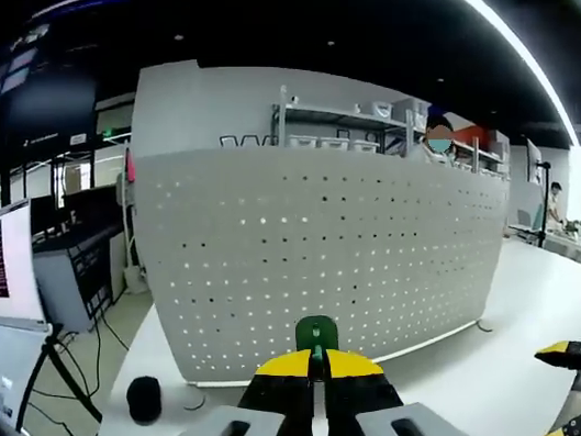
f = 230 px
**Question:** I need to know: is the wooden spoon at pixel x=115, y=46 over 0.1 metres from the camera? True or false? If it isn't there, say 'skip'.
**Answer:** skip

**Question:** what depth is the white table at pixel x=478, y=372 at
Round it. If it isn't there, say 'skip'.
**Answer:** about 0.26 metres

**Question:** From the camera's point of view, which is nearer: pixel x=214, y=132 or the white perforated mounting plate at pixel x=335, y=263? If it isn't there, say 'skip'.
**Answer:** the white perforated mounting plate at pixel x=335, y=263

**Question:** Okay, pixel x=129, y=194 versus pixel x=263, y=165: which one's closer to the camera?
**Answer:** pixel x=263, y=165

